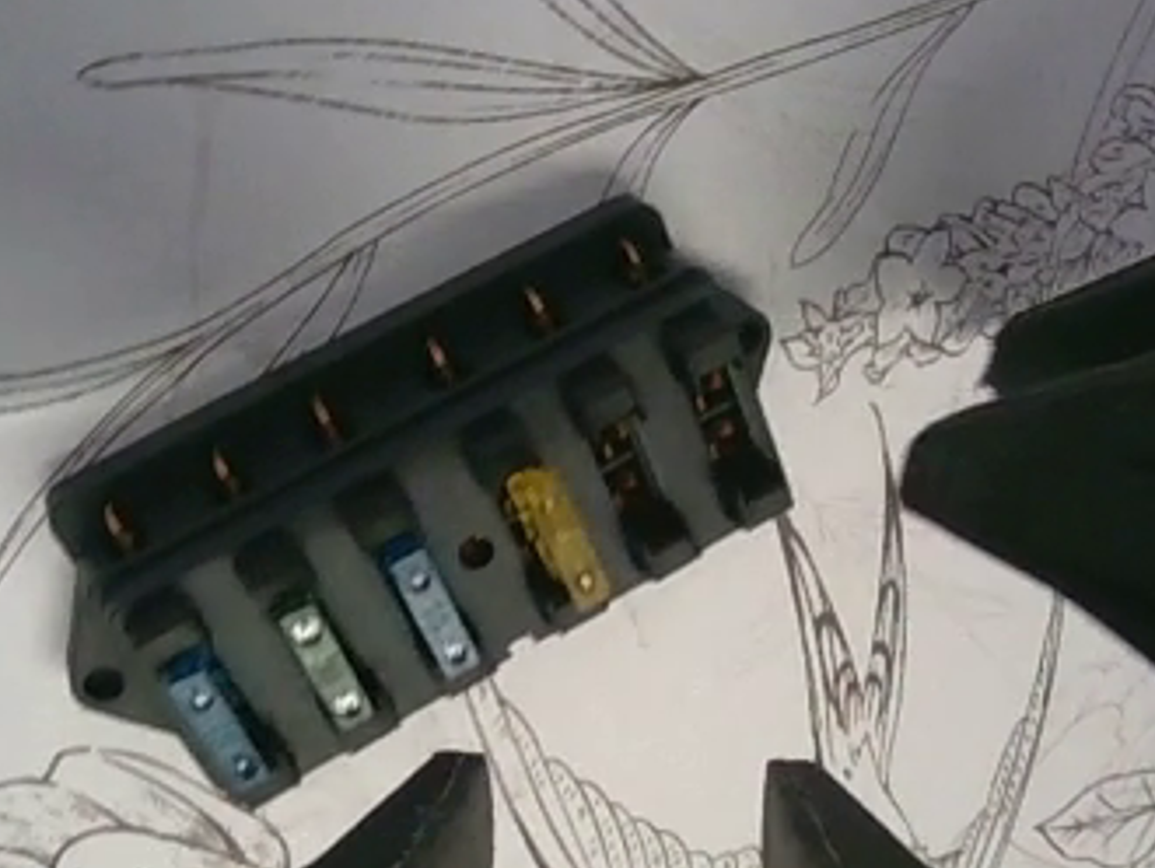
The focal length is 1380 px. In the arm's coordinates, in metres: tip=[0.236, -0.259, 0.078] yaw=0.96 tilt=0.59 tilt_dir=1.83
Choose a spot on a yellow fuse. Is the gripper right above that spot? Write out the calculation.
Yellow fuse: at (540, 505)
Where the gripper would land: (468, 629)
Gap right in the image: about 0.011 m
Gap up in the image: about 0.015 m
Image right, in the arm's axes = (cos(yaw), sin(yaw)) = (cos(0.96), sin(0.96)) = (0.574, 0.819)
Image up, in the arm's axes = (-sin(yaw), cos(yaw)) = (-0.819, 0.574)
Move = gap right * image right + gap up * image up = 0.011 * (0.574, 0.819) + 0.015 * (-0.819, 0.574) = (-0.006, 0.018) m
Goal = tip + move = (0.236, -0.259) + (-0.006, 0.018) = (0.230, -0.241) m
Distance to move = sqrt((-0.006)^2 + 0.018^2) = 0.019 m
Lined up (within 0.02 m)? 0.019 < 0.02, so yes
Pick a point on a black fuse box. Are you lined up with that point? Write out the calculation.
Black fuse box: at (446, 488)
Where the gripper would land: (468, 629)
Gap right in the image: about 0.000 m
Gap up in the image: about 0.018 m
Image right, in the arm's axes = (cos(yaw), sin(yaw)) = (cos(0.96), sin(0.96)) = (0.574, 0.819)
Image up, in the arm's axes = (-sin(yaw), cos(yaw)) = (-0.819, 0.574)
Move = gap right * image right + gap up * image up = 0.000 * (0.574, 0.819) + 0.018 * (-0.819, 0.574) = (-0.015, 0.010) m
Goal = tip + move = (0.236, -0.259) + (-0.015, 0.010) = (0.221, -0.249) m
Distance to move = sqrt((-0.015)^2 + 0.010^2) = 0.018 m
Lined up (within 0.02 m)? 0.018 < 0.02, so yes
